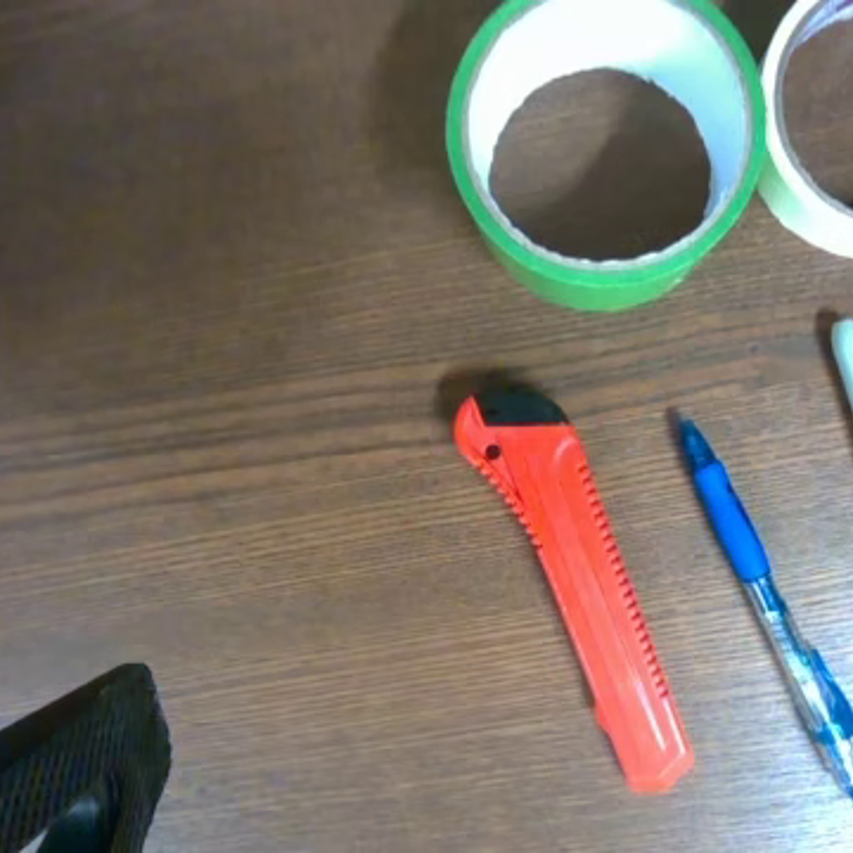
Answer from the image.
Q1. To close the gap between the orange box cutter and the green tape roll by moving only the orange box cutter, which way should the arm slide it in the image, right or left? Return JSON.
A1. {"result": "right"}

Q2. Cropping steadily from the left border, which object starts losing pixels first: the orange box cutter or the green tape roll? Return JSON.
A2. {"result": "the orange box cutter"}

